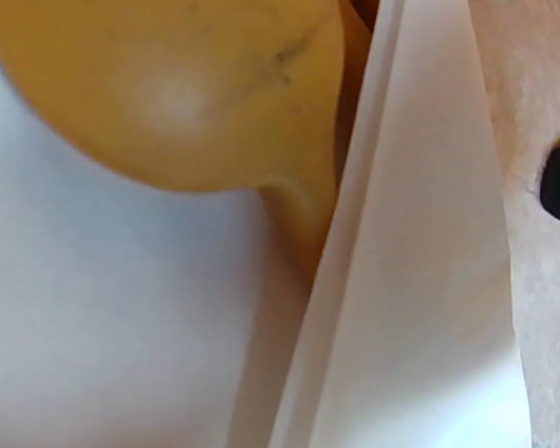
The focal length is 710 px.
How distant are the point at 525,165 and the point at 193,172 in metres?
0.13

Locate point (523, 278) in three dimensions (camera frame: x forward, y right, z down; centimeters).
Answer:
(17.5, 6.3, 1.3)

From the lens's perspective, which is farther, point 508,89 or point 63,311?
point 508,89

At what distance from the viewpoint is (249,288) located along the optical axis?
0.09 metres

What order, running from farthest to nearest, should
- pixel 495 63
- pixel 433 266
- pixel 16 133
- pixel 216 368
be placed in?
pixel 495 63, pixel 433 266, pixel 216 368, pixel 16 133

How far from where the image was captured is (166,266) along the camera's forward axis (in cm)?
8.1

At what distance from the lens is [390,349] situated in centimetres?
11.0

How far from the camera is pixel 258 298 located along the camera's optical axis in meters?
0.09

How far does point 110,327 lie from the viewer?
0.07m

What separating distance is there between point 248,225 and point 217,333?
1.4 centimetres

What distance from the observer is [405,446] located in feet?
0.39

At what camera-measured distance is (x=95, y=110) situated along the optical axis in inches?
2.48

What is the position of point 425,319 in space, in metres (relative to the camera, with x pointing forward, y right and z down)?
(0.116, 0.024, 0.016)

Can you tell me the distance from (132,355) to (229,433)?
0.02 metres

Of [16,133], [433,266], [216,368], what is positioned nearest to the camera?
[16,133]

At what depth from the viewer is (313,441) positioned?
0.10 metres

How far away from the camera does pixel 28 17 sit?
6.0 cm

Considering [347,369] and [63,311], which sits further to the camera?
[347,369]

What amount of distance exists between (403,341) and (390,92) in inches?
1.56

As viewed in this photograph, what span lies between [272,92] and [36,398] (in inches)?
1.55

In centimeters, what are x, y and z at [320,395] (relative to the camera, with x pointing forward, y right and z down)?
(10.0, 0.6, 2.4)

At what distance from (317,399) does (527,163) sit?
10.3 centimetres

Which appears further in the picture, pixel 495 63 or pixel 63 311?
pixel 495 63
